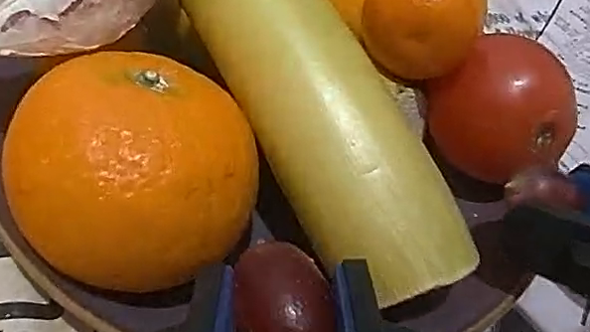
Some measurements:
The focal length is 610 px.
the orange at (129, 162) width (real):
2.4 inches.
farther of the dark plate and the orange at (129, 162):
The dark plate.
